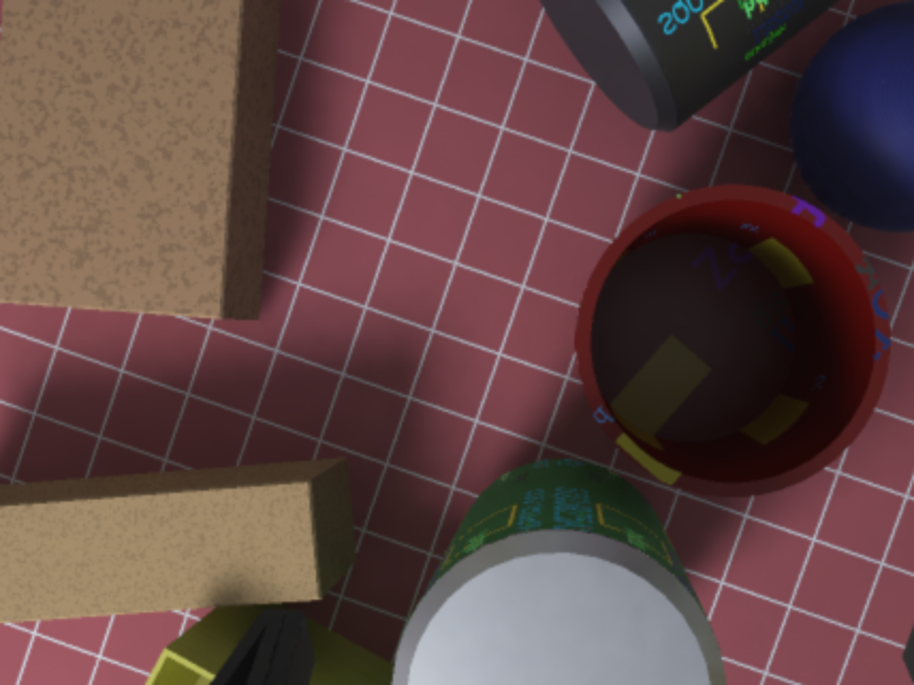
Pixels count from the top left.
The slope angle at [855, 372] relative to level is 90 deg.
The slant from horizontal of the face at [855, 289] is 89 deg.
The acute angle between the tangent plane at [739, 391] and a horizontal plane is 0 deg.
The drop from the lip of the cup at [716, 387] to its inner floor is 7.4 cm.
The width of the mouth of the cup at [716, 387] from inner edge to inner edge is 7.1 cm.
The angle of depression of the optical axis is 83 deg.
